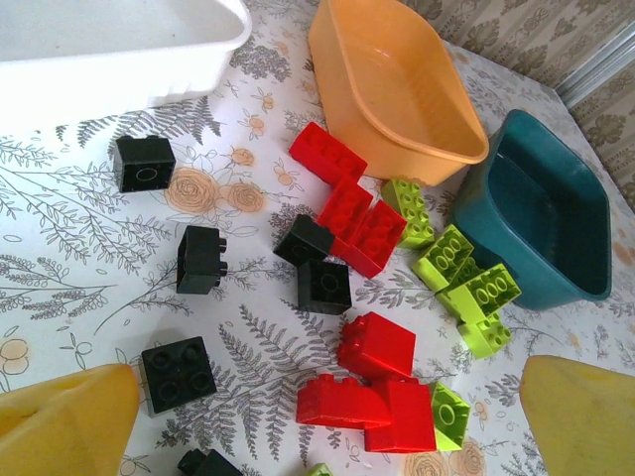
Which is more close to camera, the spot at pixel x=571, y=72 or the spot at pixel x=464, y=118?
The spot at pixel x=464, y=118
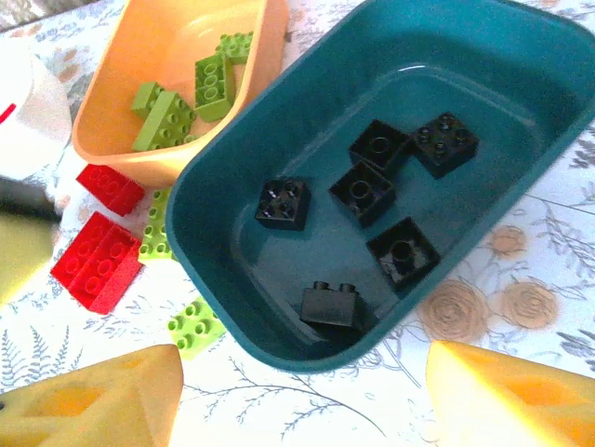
Which is more close to camera, the spot at pixel x=26, y=175 or the spot at pixel x=273, y=265?
The spot at pixel x=273, y=265
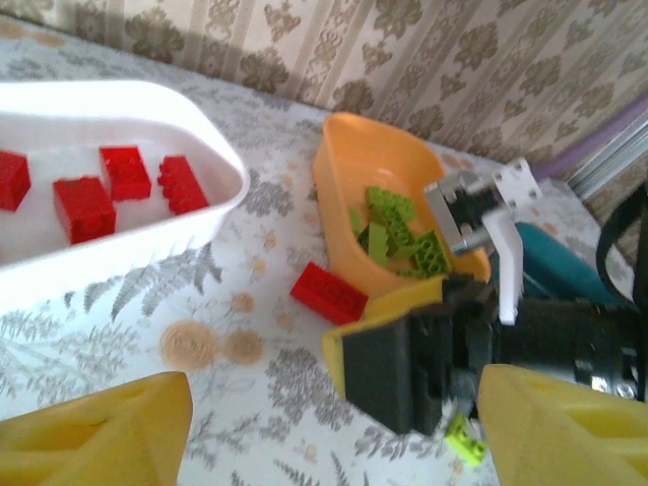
Which is more close to camera, the spot at pixel x=199, y=309 or the spot at pixel x=535, y=448?
The spot at pixel x=535, y=448
